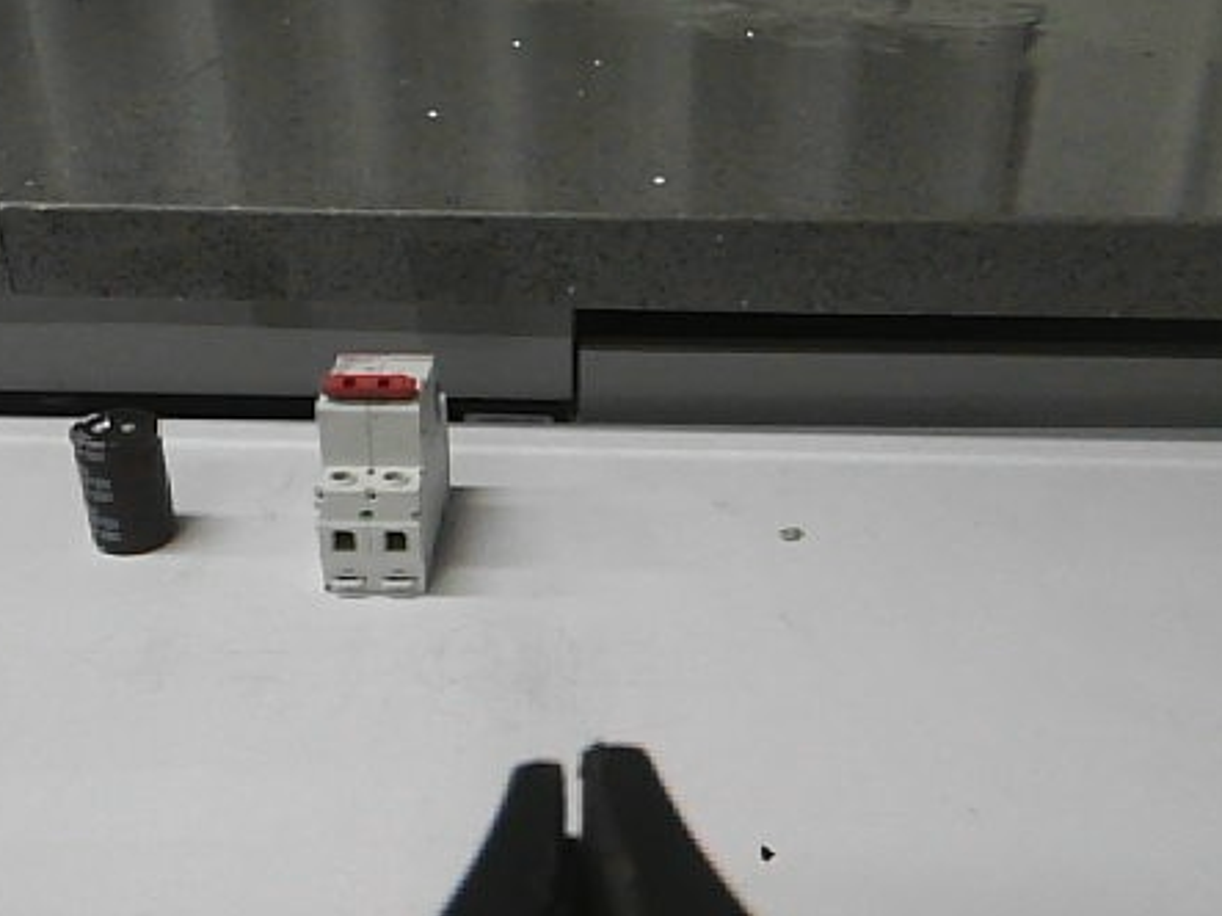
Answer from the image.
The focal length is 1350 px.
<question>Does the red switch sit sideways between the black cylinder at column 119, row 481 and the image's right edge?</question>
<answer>yes</answer>
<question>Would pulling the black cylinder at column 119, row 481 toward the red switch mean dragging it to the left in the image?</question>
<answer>no</answer>
